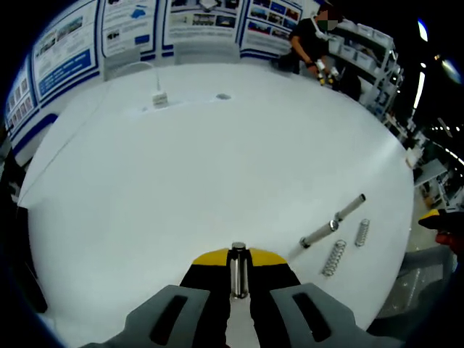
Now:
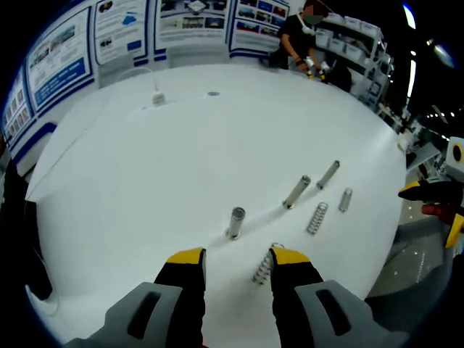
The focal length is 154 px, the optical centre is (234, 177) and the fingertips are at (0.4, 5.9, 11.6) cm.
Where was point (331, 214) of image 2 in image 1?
[347, 251]
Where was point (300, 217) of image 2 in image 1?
[317, 257]
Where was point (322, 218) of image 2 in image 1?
[339, 257]
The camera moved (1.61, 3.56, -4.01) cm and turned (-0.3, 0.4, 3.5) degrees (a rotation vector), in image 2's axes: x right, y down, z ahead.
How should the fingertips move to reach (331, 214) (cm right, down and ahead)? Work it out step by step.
Same point in image 1: (347, 251)
Lens distortion: too large to triangulate
Depth: about 19.9 cm
Right of the camera: about 15.0 cm
Down from the camera: about 5.7 cm
Offset = (right, down, depth) - fingertips = (15.0, 5.7, 19.9) - (0.4, 5.9, 11.6) = (14.6, -0.2, 8.3) cm
Is that point where the fingertips would close? no
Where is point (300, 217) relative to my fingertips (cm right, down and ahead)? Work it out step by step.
Same point in image 1: (317, 257)
Lens distortion: too large to triangulate
Depth: about 19.3 cm
Right of the camera: about 9.0 cm
Down from the camera: about 5.5 cm
Offset = (right, down, depth) - fingertips = (9.0, 5.5, 19.3) - (0.4, 5.9, 11.6) = (8.6, -0.4, 7.7) cm
Is that point where the fingertips would close? no
